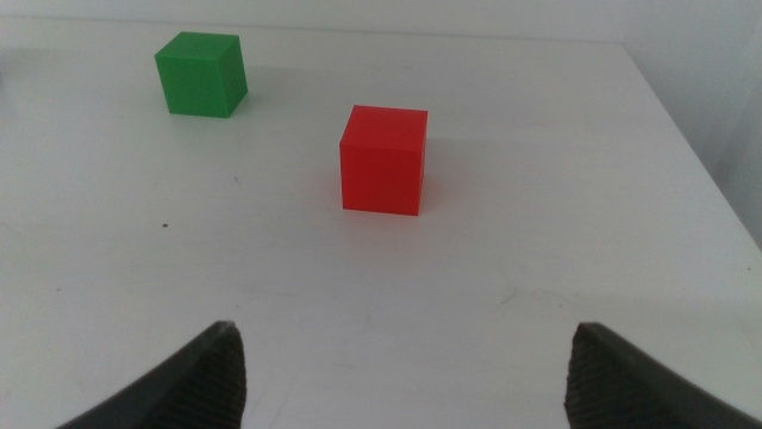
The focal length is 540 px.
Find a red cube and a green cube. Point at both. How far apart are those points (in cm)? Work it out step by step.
Red cube: at (383, 160), depth ≈ 32.9 cm
Green cube: at (201, 73), depth ≈ 42.5 cm
Difference in the image plane ≈ 16.2 cm
Depth difference = 42.5 − 32.9 = 9.6 cm
Total distance = √(difference in the image plane² + depth difference²) = √(16.2² + 9.6²) = 18.8 cm
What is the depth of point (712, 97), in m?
0.63
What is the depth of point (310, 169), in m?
0.40
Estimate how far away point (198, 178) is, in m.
0.39
